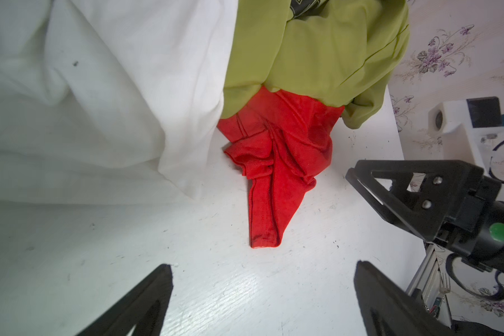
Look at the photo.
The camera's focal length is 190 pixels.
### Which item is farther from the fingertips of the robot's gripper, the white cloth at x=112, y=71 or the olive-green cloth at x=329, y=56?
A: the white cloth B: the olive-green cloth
B: the olive-green cloth

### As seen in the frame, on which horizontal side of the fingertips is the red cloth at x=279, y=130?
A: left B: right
B: right

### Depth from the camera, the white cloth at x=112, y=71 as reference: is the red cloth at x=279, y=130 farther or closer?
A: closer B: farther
B: farther

